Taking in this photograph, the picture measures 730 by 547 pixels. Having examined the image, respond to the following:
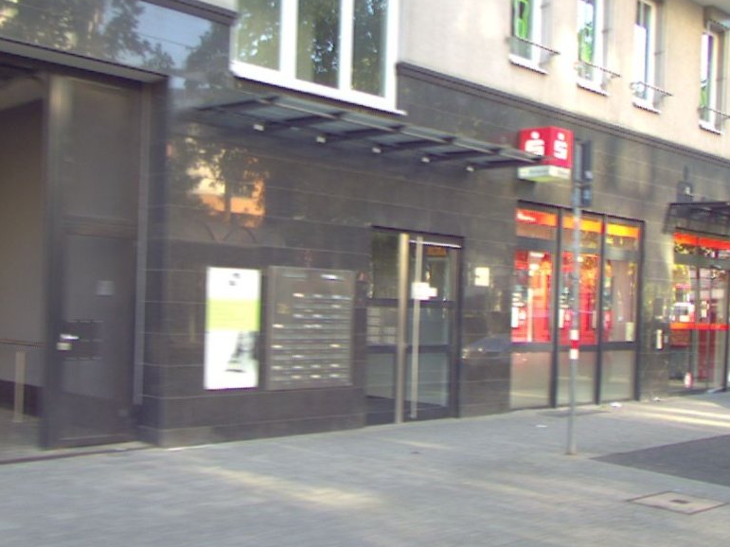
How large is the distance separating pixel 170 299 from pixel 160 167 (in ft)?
4.15

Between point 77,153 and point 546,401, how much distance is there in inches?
325

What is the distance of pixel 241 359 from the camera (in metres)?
9.78

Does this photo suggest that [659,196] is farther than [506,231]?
Yes

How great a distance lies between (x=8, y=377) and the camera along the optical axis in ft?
36.9

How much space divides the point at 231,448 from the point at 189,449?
440 millimetres

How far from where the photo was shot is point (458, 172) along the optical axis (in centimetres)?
1251

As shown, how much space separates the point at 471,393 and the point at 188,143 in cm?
545

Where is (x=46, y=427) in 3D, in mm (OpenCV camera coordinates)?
(-3007, 1401, 8570)

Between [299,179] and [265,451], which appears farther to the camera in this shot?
[299,179]

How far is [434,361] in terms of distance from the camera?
44.7 feet

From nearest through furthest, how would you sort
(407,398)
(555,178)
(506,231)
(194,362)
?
(194,362) < (407,398) < (506,231) < (555,178)

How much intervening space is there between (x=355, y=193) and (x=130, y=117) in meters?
2.83

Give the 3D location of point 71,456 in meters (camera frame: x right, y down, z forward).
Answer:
(-2.62, 1.57, 8.09)

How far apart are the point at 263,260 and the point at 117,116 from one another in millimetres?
2082

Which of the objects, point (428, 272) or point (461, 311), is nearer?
point (461, 311)

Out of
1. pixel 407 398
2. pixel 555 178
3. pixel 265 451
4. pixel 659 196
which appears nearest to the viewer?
pixel 265 451

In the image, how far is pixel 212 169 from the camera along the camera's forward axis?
9.52m

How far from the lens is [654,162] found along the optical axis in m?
16.3

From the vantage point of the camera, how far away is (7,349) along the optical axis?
11.3 meters

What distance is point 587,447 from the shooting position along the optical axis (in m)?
10.4

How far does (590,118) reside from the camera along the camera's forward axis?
14876 mm

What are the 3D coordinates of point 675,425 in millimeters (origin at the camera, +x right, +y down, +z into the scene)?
(3945, 1894, 12512)
